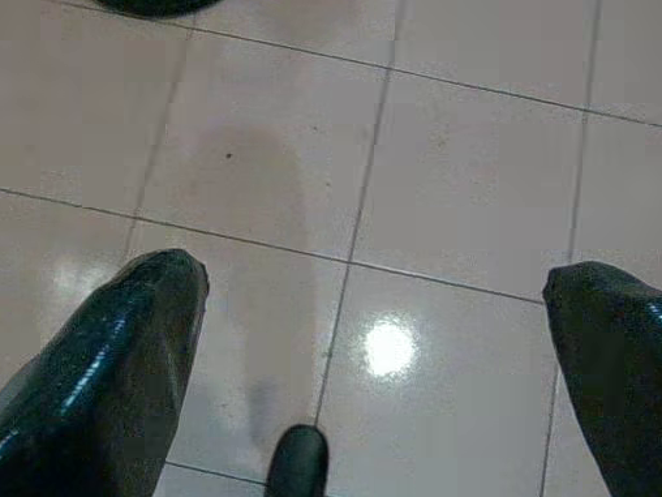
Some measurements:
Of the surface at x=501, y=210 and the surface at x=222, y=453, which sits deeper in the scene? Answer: The surface at x=501, y=210.
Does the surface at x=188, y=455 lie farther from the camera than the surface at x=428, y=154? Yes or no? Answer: No.
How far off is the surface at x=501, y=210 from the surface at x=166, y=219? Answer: 448 mm.
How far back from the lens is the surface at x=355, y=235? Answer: 704 mm.
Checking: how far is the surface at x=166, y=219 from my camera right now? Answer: 695 mm.
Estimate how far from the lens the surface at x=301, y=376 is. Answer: 656 mm.
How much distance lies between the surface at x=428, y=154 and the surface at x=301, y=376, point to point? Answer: 345 mm.
